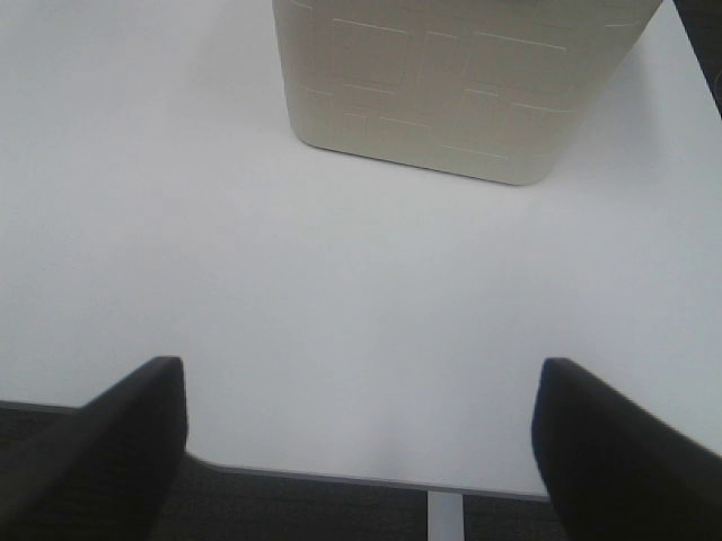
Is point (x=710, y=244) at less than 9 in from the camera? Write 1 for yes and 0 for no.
0

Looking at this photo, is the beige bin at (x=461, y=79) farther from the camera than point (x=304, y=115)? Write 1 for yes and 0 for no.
0

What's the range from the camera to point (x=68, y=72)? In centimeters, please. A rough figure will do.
43

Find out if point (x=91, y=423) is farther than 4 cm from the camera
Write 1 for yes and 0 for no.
1

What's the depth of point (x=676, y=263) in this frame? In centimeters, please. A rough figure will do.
36

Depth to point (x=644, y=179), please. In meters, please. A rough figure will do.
0.40

